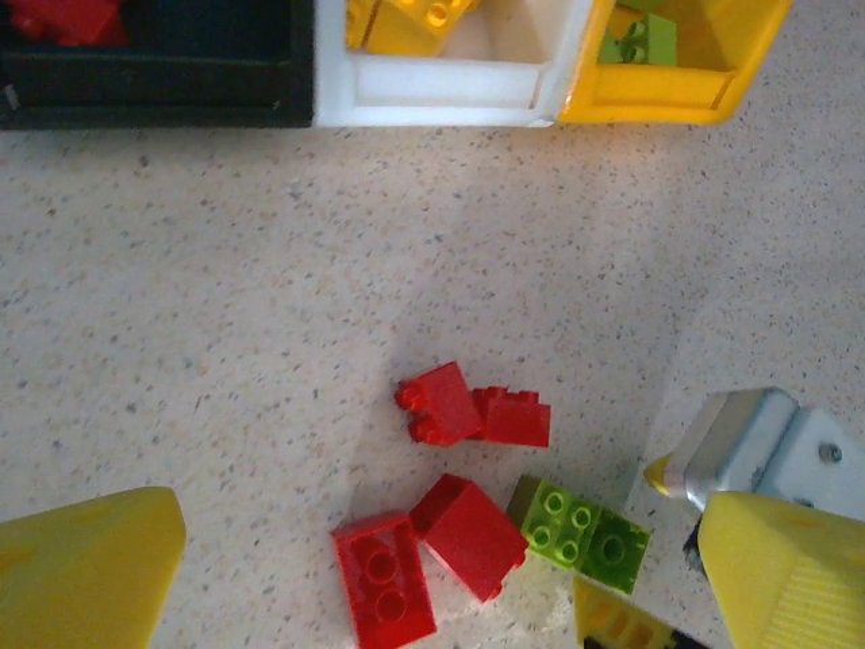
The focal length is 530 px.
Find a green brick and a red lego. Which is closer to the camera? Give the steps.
Green brick: pixel (557, 521), depth ≈ 24.1 cm
Red lego: pixel (469, 534), depth ≈ 21.4 cm
Compare the depths: 21.4 < 24.1
Closer: red lego
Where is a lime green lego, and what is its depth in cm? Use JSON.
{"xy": [650, 39], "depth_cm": 28.7}
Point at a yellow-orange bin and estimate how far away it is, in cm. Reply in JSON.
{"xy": [725, 34], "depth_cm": 29.1}
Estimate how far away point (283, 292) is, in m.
0.236
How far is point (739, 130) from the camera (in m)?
0.351
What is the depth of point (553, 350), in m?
0.277
